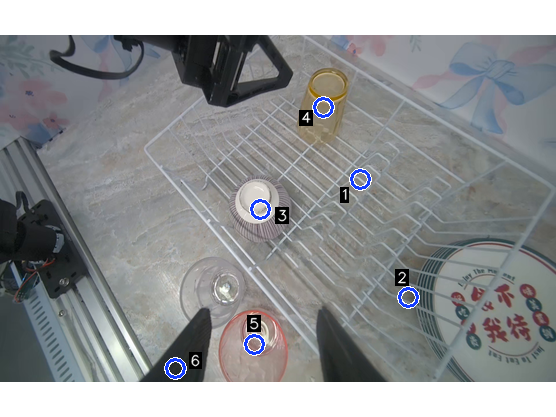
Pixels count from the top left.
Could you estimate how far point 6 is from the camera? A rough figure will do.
about 6 cm
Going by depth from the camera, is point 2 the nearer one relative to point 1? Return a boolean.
true
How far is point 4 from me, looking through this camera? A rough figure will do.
about 31 cm
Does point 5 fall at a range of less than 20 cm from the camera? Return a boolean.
false
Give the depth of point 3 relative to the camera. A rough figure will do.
about 29 cm
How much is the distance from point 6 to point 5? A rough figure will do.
about 30 cm
